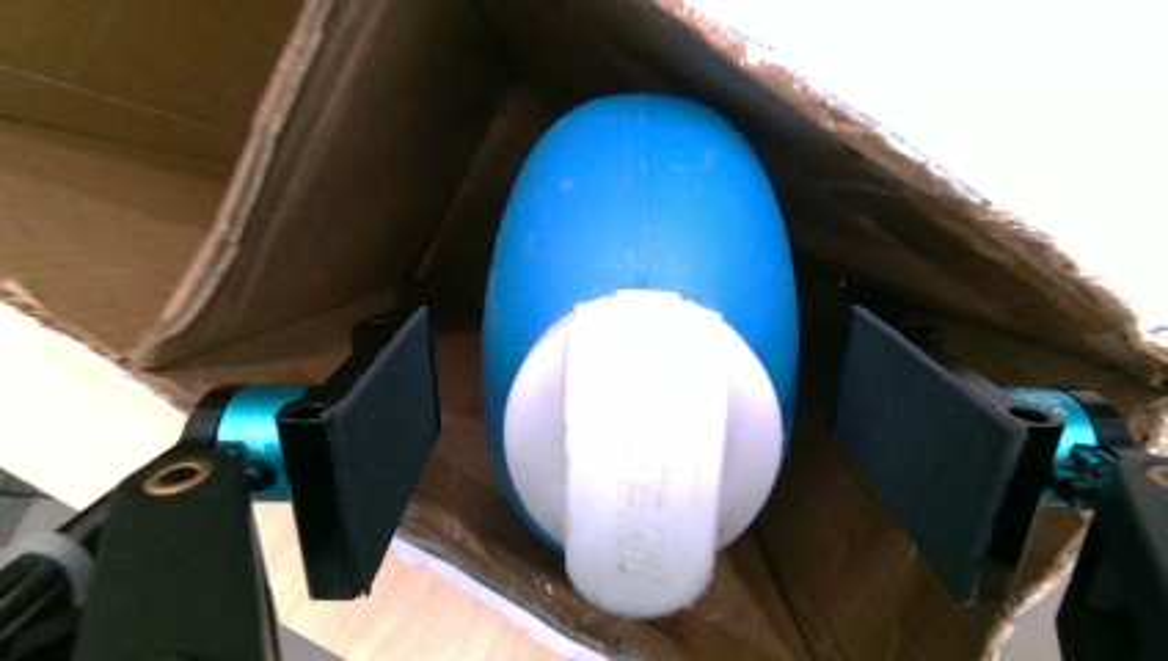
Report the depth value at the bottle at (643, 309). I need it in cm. 6.0 cm
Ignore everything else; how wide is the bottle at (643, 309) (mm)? 43 mm
